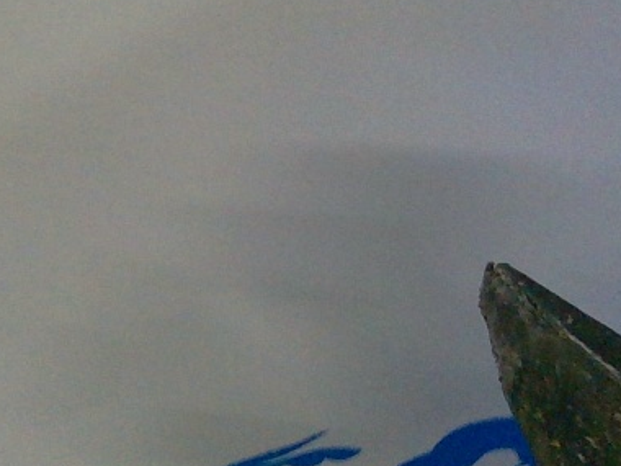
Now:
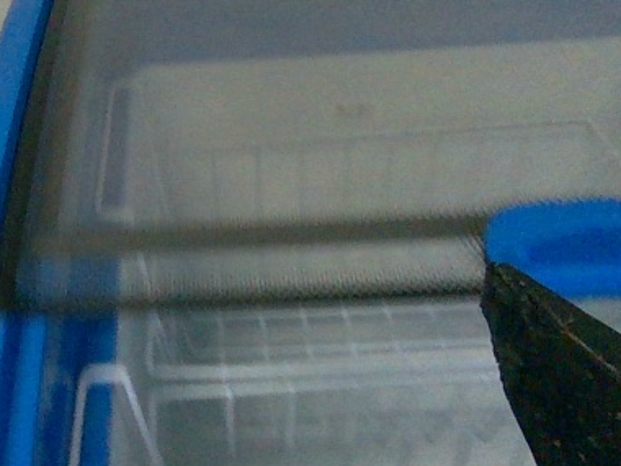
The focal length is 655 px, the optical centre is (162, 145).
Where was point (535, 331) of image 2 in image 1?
on the gripper
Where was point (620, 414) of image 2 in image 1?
on the gripper
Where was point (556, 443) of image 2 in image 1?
on the gripper
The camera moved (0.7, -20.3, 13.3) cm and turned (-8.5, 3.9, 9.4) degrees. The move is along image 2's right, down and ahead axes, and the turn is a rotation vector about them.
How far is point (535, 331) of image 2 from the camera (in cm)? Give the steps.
Same point in image 1: it moves with the camera, so can't triangulate
Depth by eye ≈ 8.5 cm
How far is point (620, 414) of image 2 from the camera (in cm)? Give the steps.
Same point in image 1: it moves with the camera, so can't triangulate
Depth by eye ≈ 7.2 cm
